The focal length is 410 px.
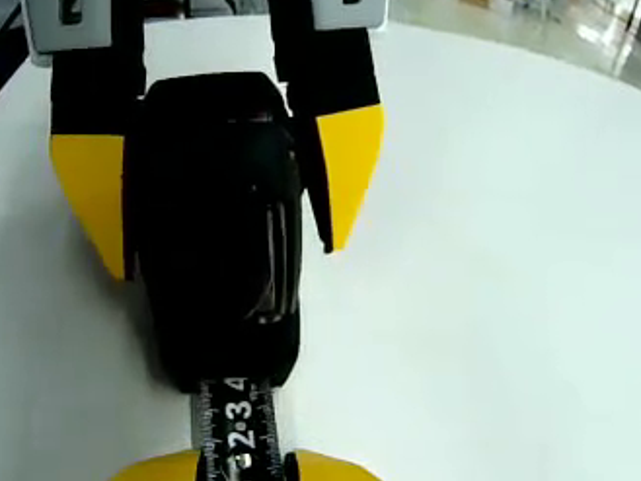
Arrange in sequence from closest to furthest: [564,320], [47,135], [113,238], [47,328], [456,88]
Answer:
[113,238], [47,328], [564,320], [47,135], [456,88]

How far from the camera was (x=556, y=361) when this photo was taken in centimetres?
16.6

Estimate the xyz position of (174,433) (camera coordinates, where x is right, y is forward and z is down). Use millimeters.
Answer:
(-48, 125, 67)

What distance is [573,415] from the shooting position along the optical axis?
14.9cm

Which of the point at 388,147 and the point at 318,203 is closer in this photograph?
the point at 318,203

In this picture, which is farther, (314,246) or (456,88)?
(456,88)

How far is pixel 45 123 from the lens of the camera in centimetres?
23.6

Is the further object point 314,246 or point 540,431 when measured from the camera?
point 314,246

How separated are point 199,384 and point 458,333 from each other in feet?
0.356

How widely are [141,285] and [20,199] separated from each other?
0.100 meters

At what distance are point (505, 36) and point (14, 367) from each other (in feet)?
11.710

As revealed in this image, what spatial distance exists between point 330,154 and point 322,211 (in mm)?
19

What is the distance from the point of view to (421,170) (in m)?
0.236

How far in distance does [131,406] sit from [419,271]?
0.135m

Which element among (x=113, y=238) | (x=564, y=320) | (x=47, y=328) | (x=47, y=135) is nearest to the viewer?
(x=113, y=238)

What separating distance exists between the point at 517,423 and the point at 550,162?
8.08 inches

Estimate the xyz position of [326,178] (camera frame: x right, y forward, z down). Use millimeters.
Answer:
(2, 122, -18)

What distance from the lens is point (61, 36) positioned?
0.273 ft

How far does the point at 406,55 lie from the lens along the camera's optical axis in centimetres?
35.7

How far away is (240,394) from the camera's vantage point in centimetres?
12.6

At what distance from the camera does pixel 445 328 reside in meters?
0.169

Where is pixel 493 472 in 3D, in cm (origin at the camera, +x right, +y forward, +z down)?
(7.0, 13.1, 8.6)

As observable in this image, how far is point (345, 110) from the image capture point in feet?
0.379
